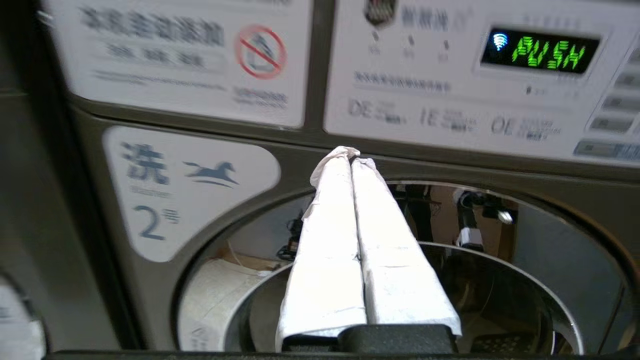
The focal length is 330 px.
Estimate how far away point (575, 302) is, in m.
0.371
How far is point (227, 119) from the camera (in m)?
0.251
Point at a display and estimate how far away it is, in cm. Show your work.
Position in the image: (521, 49)
Edge pixels: (486, 45), (592, 57)
Apparent span = sqrt((592 - 486)^2 + (57 - 45)^2) = 107 px
Physical span ≈ 6.9 cm
Depth = focal length * physical span / apparent span = 330 * 6.9 / 107 = 21.3 cm
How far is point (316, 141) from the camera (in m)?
0.257
